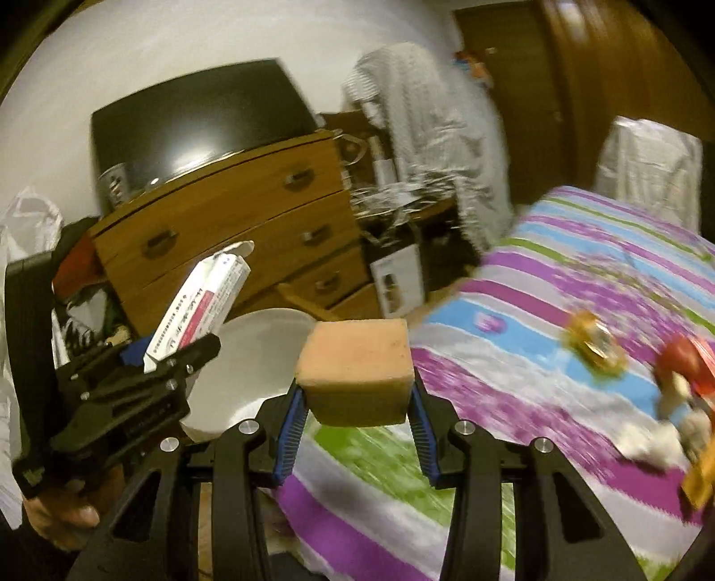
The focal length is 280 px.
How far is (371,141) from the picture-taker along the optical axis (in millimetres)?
1294

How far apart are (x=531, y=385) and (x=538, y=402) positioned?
26 millimetres

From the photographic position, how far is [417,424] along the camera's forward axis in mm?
86

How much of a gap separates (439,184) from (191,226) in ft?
3.578

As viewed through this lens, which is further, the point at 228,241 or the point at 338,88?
the point at 338,88

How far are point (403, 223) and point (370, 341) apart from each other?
1.011 m

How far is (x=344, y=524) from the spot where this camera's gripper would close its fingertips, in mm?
161

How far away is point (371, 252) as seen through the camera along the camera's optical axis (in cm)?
104.8

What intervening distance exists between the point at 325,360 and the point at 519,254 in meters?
0.521

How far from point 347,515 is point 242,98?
48.27 inches

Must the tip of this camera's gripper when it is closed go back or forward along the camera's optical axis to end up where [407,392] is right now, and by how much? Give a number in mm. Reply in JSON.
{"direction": "back", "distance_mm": 29}

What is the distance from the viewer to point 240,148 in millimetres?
790

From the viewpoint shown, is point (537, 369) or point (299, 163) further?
point (299, 163)

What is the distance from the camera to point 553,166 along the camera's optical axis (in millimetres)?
1716

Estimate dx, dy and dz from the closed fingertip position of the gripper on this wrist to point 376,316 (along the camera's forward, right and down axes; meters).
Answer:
(1.007, 0.077, 0.011)

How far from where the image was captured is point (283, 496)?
225 mm

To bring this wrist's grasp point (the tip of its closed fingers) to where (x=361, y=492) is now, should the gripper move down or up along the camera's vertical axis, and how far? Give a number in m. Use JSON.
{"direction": "down", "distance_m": 0.128}

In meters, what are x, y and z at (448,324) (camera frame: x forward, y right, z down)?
(0.375, 0.130, 0.028)

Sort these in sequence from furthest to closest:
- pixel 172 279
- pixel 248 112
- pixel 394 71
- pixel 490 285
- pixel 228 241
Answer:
pixel 394 71, pixel 248 112, pixel 228 241, pixel 172 279, pixel 490 285

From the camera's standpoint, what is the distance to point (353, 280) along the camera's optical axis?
1031mm

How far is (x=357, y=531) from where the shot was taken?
0.172m

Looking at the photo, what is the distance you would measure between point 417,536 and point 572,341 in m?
0.301

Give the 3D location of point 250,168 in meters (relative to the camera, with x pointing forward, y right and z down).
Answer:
(0.654, -0.298, -0.379)

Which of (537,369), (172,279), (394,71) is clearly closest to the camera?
(537,369)

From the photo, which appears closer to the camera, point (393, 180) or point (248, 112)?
point (248, 112)

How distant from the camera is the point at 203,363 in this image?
0.158 meters

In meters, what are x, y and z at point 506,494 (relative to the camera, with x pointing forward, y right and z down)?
(0.153, 0.117, 0.149)
